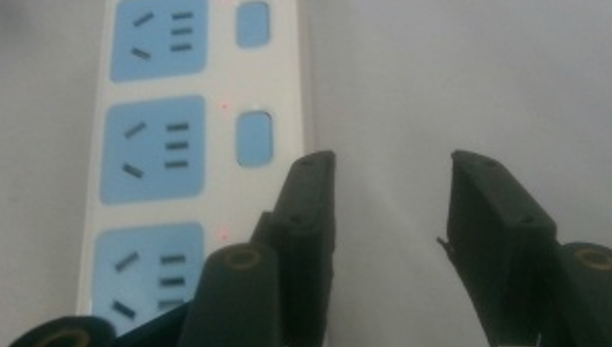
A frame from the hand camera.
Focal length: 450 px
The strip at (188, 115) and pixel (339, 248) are 69mm apart.
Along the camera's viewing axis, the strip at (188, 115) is 149mm out.
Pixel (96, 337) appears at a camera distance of 62mm.
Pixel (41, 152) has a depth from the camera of 190mm.
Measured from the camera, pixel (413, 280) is 152mm away.
